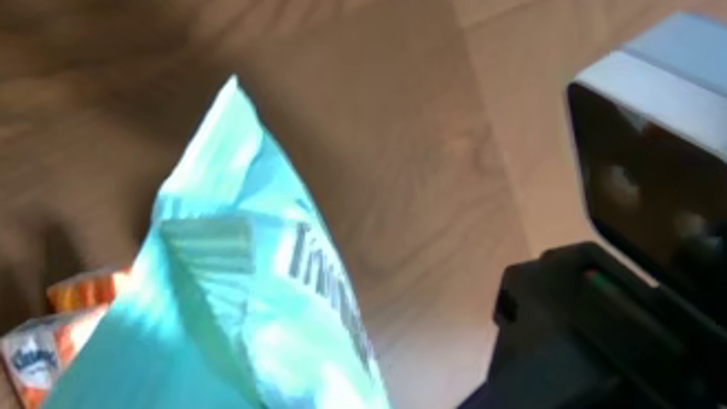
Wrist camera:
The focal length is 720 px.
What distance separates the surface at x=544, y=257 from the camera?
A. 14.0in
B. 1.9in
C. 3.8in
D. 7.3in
D
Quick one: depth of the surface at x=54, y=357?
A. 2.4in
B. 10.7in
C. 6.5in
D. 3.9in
B
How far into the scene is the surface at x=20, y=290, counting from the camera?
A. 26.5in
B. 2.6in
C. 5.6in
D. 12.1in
D
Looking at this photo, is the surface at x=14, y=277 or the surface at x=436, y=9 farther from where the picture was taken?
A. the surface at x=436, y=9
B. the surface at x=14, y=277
A
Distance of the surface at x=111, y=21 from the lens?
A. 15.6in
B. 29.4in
A
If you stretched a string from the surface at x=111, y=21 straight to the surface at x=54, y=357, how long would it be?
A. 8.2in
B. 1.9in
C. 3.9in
A
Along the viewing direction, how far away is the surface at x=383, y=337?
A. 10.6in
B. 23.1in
B
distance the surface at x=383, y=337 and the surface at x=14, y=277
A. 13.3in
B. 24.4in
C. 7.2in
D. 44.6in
A
